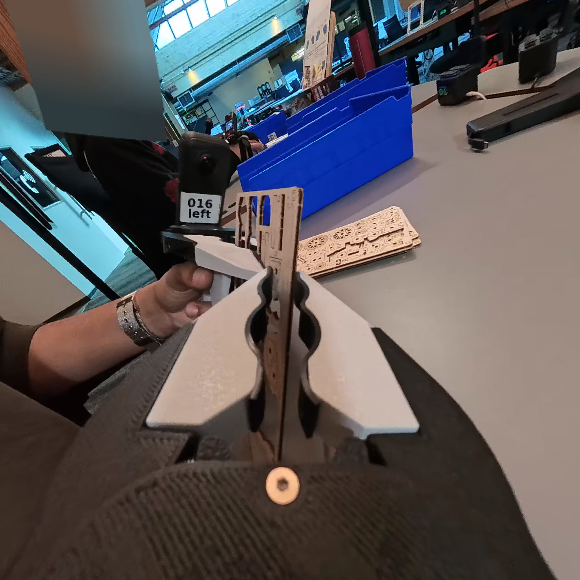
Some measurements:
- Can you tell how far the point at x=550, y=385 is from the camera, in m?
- 0.152 meters
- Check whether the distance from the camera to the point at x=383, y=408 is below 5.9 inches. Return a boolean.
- true
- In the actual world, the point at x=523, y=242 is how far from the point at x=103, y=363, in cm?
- 46.5 centimeters
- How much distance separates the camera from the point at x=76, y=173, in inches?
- 35.1 inches
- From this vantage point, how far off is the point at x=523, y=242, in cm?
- 23.4 centimeters
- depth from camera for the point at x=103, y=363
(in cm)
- 34.2 centimeters
